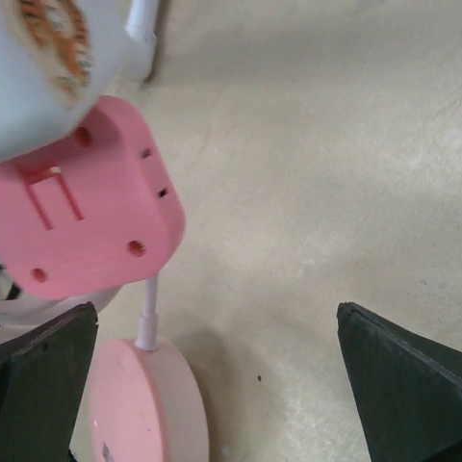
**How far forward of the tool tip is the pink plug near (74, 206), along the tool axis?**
0.009m

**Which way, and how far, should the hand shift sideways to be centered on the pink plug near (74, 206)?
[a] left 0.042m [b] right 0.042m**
a

